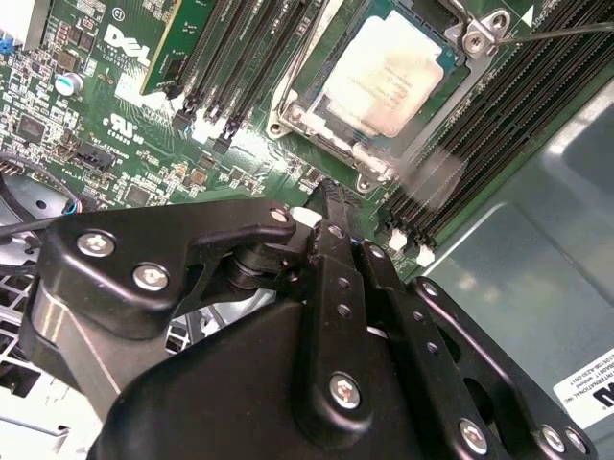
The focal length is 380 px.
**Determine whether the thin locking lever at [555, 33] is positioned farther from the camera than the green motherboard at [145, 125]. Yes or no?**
no

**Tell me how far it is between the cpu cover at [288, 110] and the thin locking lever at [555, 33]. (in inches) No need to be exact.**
Close to 5 in.

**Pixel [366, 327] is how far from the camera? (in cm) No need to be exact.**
Depth: 8 cm.

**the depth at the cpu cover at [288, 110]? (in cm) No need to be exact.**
Its depth is about 18 cm.

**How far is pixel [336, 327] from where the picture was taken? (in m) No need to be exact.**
About 0.08 m from the camera.

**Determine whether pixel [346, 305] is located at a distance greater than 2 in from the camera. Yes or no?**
yes

